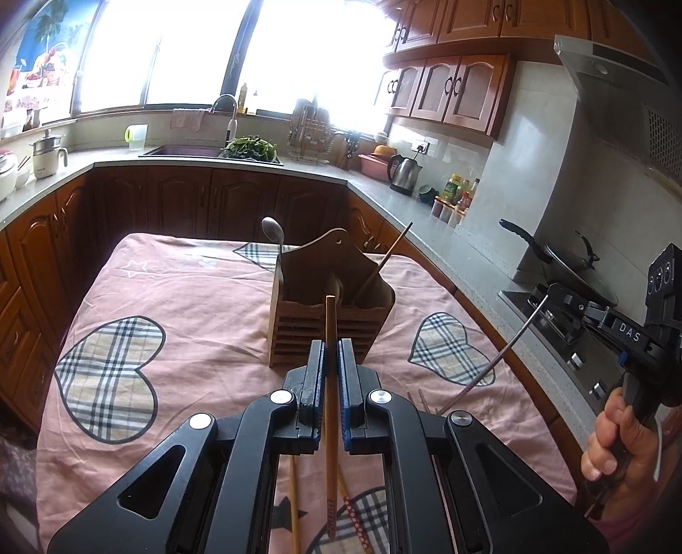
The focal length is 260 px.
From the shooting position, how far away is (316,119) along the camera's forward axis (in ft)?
4.757

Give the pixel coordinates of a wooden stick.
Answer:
(384, 261)

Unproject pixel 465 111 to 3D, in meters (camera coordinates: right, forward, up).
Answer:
(0.611, 0.880, 0.749)

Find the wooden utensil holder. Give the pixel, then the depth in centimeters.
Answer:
[302,319], 30.7 centimeters

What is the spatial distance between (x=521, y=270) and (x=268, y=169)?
3.956 ft

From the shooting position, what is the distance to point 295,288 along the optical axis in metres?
0.338

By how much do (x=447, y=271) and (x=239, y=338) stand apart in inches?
22.87

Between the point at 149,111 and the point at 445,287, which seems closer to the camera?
the point at 445,287

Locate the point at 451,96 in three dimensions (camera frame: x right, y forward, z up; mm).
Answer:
(584, 927, 869)

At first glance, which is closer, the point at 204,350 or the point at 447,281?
the point at 204,350

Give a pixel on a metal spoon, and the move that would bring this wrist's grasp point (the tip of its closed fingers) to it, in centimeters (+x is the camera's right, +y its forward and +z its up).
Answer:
(272, 232), offset (-6.6, 17.6, 9.1)

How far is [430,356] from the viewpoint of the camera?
17.31 inches

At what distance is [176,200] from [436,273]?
4.052 ft

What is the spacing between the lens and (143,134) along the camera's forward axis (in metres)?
1.133

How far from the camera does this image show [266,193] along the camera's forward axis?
1.284 meters

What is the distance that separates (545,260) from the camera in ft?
1.830

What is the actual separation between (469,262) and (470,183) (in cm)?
67.8

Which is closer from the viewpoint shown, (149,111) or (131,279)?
(131,279)

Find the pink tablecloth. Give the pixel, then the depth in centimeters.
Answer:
(178, 298), 39.3 centimeters

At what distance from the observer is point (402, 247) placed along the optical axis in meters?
0.918

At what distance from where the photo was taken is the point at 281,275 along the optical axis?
29.6 cm
